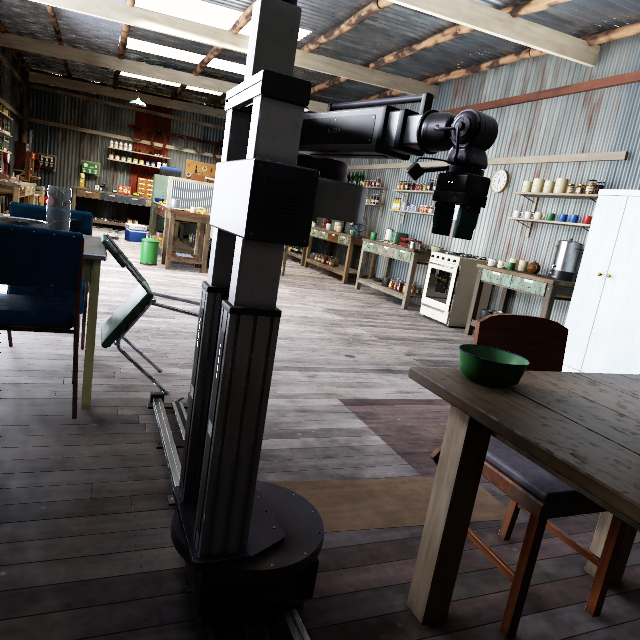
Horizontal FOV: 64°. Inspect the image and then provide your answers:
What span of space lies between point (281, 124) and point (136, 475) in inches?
60.91

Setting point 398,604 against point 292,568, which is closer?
point 292,568

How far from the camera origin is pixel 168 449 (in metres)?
2.208

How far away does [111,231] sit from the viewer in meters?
11.584

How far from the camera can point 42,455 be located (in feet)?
6.809

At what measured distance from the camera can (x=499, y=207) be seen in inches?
260.06

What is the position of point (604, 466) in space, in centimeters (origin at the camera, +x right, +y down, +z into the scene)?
(53.8, 27.7, 97.2)

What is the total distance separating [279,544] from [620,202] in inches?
175.50

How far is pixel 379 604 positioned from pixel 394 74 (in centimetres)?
809.4

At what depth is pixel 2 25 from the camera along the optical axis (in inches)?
308.96

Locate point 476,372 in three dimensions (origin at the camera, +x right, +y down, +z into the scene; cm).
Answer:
(41.4, 13.9, 136.0)

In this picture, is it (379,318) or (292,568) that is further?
(379,318)

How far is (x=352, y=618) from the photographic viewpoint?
4.885 ft

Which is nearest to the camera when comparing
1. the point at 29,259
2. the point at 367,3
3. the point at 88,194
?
the point at 29,259

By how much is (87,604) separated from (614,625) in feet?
5.247

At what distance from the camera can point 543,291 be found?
5.176 meters

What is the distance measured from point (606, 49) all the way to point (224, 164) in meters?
5.710

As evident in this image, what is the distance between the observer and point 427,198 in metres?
8.039

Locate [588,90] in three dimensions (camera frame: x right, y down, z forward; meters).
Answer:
(2.848, -2.435, 5.450)

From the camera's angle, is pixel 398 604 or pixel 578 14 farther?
pixel 578 14

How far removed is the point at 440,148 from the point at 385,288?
6903mm

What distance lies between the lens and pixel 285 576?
1311 mm

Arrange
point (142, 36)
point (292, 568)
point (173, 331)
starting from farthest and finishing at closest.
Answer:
point (142, 36)
point (173, 331)
point (292, 568)
